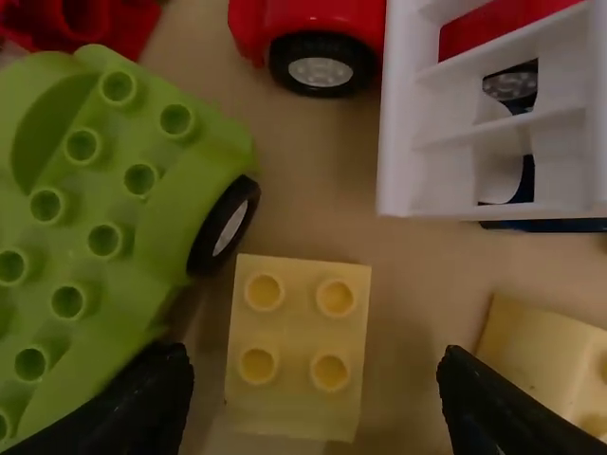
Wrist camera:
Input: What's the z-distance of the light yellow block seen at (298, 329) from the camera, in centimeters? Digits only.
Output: 8.5
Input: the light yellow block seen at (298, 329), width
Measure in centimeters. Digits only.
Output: 3.1
